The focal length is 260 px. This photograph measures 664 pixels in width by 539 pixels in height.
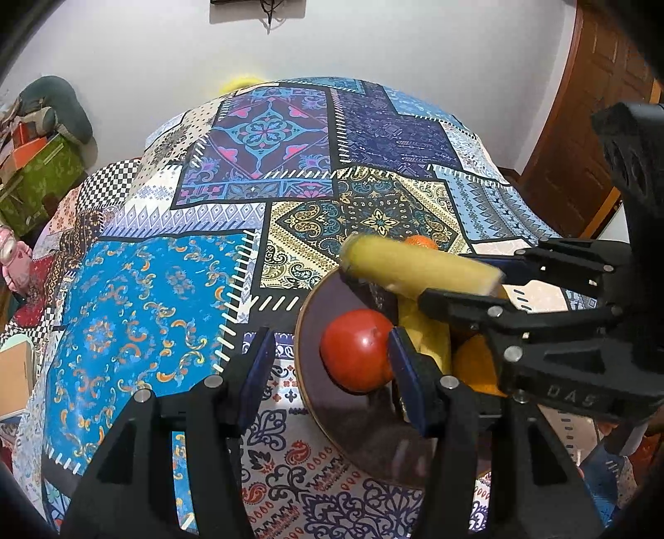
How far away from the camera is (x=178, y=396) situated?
0.065m

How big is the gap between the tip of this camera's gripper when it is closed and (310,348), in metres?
0.026

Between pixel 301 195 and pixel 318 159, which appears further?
pixel 318 159

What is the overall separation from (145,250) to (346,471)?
0.261 metres

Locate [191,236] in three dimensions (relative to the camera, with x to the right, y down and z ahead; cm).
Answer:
(-14.5, -3.1, 23.2)

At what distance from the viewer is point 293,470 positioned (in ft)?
0.368

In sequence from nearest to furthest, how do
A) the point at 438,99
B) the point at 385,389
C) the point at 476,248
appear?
the point at 385,389 → the point at 476,248 → the point at 438,99

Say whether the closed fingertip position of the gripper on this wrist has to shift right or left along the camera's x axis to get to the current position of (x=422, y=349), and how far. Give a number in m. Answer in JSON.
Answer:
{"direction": "right", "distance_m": 0.053}

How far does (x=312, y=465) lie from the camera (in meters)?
0.116

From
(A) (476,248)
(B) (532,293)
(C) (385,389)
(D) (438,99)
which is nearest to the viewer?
(C) (385,389)

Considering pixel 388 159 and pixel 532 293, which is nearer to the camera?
pixel 532 293

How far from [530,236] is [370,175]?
0.240 metres

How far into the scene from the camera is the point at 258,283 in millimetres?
197

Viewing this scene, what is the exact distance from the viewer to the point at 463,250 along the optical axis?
10.54 inches

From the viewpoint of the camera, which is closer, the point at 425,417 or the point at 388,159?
the point at 425,417

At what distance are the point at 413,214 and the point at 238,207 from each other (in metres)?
0.195

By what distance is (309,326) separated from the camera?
0.521ft

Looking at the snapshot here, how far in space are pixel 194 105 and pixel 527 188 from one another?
7.812 feet

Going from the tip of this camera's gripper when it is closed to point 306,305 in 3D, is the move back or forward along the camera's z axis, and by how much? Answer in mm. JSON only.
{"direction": "forward", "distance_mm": 38}

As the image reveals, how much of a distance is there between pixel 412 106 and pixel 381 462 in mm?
558

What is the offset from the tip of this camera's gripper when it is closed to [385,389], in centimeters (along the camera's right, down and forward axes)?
(3.4, 4.4, 1.7)

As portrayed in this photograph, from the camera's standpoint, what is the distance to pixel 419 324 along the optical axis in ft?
0.496

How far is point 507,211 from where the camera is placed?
0.320m

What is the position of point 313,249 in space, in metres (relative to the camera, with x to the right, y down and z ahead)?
(-0.018, -0.016, 0.231)

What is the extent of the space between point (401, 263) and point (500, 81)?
182.1 centimetres

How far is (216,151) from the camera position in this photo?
30.0cm

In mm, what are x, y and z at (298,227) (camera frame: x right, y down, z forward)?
(-35, -40, 249)
